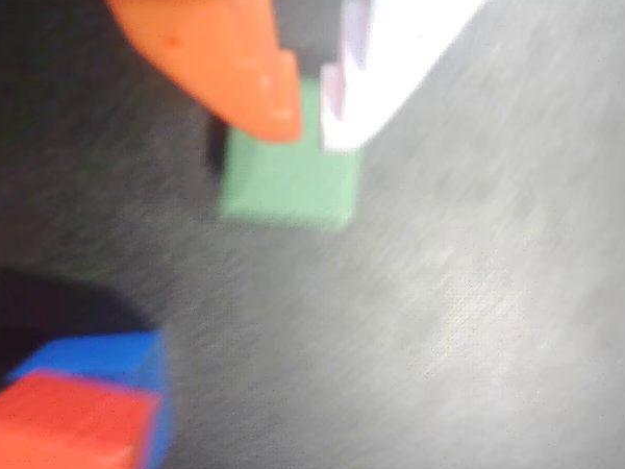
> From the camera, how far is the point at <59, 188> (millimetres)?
The depth is 113 mm.
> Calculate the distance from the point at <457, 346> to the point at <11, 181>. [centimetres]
It's about 8.9 cm.
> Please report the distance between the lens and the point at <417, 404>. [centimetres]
14.1 cm, roughly.
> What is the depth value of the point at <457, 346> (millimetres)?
Roughly 138 mm from the viewpoint.
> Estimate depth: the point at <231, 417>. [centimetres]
Around 13.5 cm.
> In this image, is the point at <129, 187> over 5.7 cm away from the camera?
Yes.
